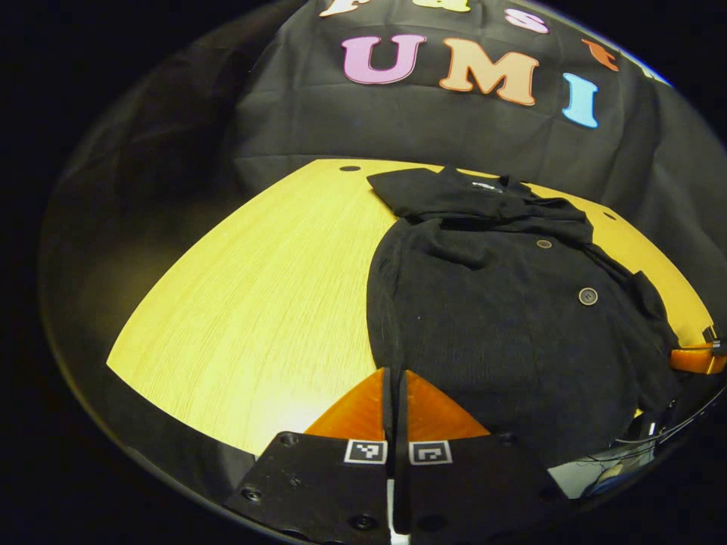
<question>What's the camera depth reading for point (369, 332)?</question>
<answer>16.5 centimeters</answer>
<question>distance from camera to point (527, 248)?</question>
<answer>24.2 centimeters</answer>
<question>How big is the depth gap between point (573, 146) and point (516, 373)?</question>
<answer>37.7 centimeters</answer>
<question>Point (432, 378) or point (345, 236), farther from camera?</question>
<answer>Point (345, 236)</answer>
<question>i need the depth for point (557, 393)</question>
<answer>10.2 centimeters</answer>
